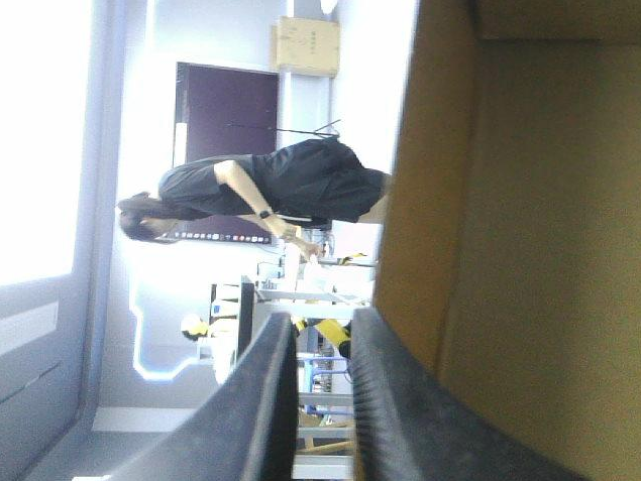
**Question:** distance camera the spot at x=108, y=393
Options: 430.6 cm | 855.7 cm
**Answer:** 430.6 cm

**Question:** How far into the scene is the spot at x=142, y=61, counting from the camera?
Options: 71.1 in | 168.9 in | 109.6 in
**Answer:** 168.9 in

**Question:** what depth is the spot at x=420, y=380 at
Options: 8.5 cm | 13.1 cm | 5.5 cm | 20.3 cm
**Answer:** 8.5 cm

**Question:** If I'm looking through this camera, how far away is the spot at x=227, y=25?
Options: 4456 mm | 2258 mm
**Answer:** 4456 mm

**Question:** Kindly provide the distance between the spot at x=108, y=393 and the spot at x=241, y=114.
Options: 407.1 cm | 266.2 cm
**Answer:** 266.2 cm

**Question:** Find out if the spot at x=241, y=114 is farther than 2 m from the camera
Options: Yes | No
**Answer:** Yes

